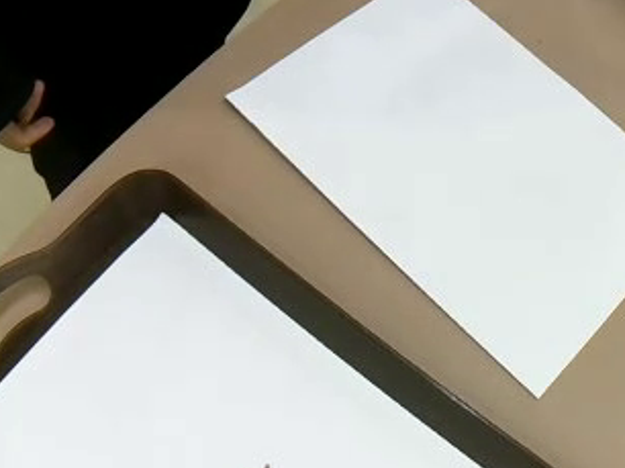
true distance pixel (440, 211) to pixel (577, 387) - 146 millimeters
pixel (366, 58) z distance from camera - 535 millimeters
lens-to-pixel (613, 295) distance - 468 millimeters
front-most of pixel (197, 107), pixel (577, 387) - pixel (577, 387)
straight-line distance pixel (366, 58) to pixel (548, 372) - 260 millimeters
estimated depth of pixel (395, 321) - 453 millimeters
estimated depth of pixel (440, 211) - 486 millimeters
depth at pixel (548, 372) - 443 millimeters
